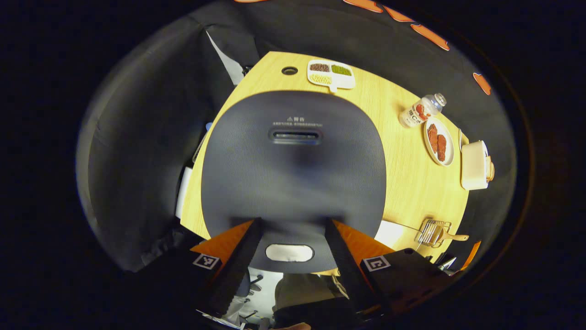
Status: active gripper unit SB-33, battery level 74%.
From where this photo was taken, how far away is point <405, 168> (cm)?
33 cm
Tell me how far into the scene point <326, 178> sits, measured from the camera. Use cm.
16 cm
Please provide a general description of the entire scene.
A wide-angle view looks down on a light wooden table, where a large dark appliance with a rounded lid sits in front of a two-fingered gripper with black and orange parts. Around it are a white divided tray of food, a clear container, a plate holding reddish items, and a wire basket-like object. Dark fabric surrounds the table.
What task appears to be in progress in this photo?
Operating a dark kitchen appliance
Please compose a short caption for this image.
A gripper reaches toward a dark, round-lidded appliance on a wooden table set with food items.
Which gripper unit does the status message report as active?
The status message reports that the active gripper unit is SB-33.
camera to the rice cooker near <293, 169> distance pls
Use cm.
17 cm
